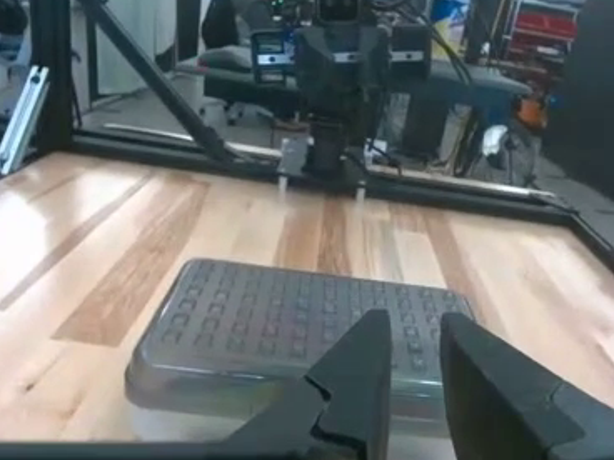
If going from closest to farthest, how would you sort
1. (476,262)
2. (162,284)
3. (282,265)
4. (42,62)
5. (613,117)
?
(162,284) < (282,265) < (476,262) < (42,62) < (613,117)

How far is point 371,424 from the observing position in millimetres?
63

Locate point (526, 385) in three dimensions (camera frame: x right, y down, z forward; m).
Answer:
(0.030, 0.021, 0.070)

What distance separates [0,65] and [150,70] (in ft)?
11.326

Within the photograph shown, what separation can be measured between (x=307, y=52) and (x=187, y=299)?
31.5cm

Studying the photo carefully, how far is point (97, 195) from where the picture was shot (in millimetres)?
635

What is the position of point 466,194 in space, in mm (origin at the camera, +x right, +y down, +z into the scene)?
(238, -53, 788)

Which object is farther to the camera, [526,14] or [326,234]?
[526,14]

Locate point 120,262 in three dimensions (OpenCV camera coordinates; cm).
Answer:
(-16.3, 2.9, 50.2)

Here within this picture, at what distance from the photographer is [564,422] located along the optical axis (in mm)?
59

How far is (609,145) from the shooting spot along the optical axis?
3759 mm

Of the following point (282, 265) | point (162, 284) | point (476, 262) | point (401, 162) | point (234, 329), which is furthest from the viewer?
point (401, 162)

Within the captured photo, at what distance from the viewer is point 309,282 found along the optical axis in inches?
14.77

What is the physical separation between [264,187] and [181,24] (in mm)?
4365

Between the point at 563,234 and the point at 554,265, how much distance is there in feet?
0.415

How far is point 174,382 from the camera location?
0.286 meters

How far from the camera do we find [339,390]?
0.231 ft

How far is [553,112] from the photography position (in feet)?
14.565

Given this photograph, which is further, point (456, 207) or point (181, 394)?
point (456, 207)

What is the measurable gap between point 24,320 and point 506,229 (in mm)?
562

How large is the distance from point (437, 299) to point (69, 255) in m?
0.326

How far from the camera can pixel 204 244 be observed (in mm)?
555

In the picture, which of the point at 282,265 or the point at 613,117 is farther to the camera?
the point at 613,117
